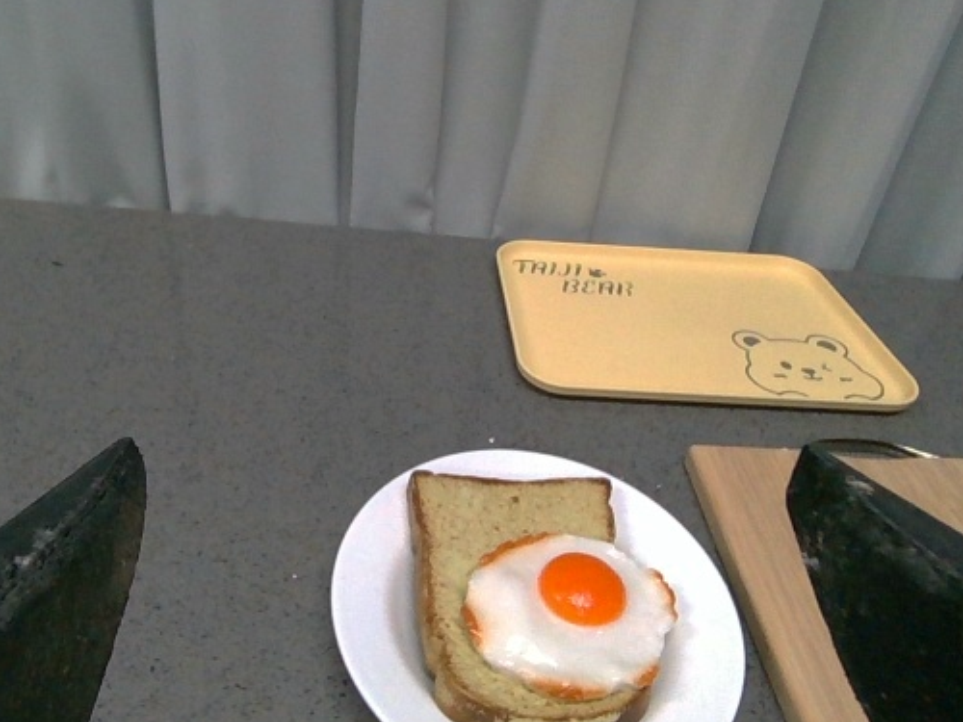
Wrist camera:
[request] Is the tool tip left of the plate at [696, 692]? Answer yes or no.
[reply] Yes.
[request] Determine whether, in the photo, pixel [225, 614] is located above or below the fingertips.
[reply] Below.
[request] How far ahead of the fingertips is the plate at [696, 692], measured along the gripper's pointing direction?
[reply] 0.135 meters forward.
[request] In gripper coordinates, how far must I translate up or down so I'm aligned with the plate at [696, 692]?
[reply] 0.241 meters down.
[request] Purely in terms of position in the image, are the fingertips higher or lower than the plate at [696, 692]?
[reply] Higher.
